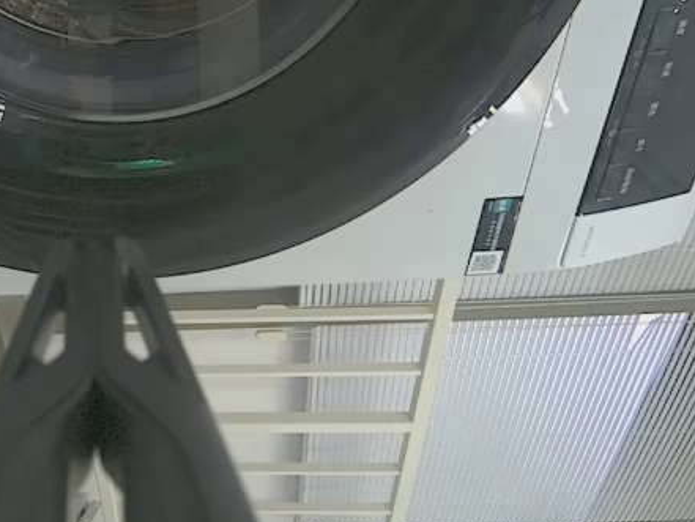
the surface at (653, 382) range from camera: 1.70 metres
farther object (the surface at (582, 322) | the surface at (673, 488)): the surface at (673, 488)
closest to lens, the surface at (648, 78) or the surface at (511, 475): the surface at (648, 78)
distance from camera to the surface at (583, 436): 1.78 metres
the surface at (583, 436) to the surface at (653, 382) dist: 0.18 metres
dist the surface at (673, 488) to the surface at (297, 448): 0.80 metres
